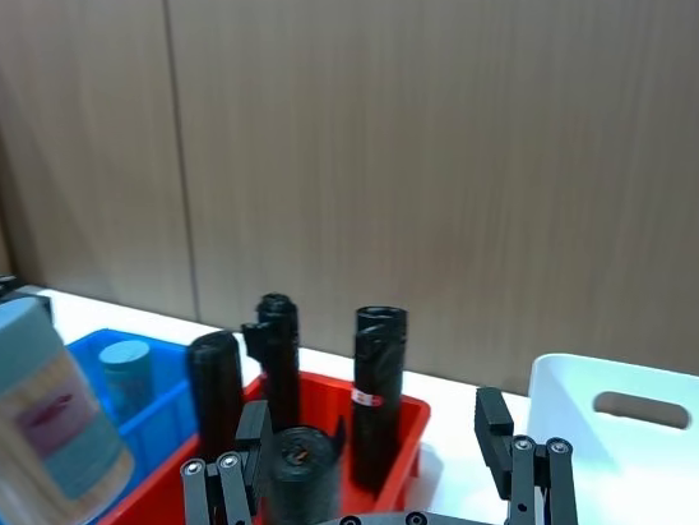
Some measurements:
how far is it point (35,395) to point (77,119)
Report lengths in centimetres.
69.0 cm

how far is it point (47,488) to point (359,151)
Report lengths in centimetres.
47.4 cm

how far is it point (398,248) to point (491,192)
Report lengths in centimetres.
13.0 cm

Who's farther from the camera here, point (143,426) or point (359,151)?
Point (359,151)

